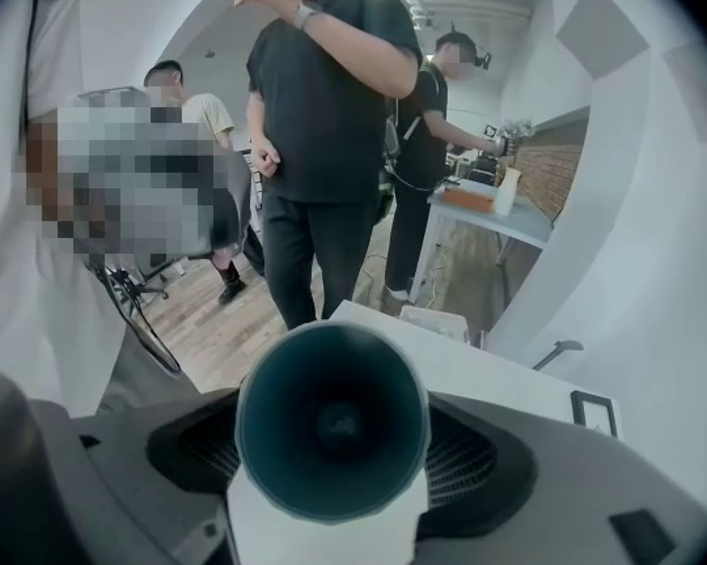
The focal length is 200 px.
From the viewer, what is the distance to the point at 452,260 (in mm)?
2005

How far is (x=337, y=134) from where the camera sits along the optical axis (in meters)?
0.42

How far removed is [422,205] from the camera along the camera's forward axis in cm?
112.1

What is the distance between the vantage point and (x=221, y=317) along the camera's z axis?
4.117ft

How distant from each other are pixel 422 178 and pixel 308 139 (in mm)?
803

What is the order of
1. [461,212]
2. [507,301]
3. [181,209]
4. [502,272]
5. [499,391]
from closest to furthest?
[181,209] → [499,391] → [461,212] → [507,301] → [502,272]

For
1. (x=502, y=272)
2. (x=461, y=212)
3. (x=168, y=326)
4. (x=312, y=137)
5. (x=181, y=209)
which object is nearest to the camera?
(x=181, y=209)

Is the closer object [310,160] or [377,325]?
[377,325]

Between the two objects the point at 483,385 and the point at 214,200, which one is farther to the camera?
the point at 483,385

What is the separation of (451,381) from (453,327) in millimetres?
866

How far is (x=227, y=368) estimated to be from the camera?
38.01 inches

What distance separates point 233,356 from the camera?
1.03 meters

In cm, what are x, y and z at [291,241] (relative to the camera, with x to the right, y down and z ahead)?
(-20.5, -13.9, 63.2)

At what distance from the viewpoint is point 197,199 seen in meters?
0.06

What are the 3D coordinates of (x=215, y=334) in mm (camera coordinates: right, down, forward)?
(-944, 347, 1138)

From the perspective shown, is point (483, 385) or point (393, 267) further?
point (393, 267)

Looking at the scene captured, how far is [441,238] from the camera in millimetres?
2392

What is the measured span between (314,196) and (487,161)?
4.48 metres

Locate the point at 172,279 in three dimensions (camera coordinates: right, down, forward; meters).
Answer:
(-1.894, -0.065, 1.596)

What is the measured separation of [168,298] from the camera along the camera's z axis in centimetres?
137.8

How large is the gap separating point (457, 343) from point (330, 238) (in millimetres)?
452

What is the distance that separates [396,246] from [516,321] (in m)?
0.86

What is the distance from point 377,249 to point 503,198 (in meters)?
1.35
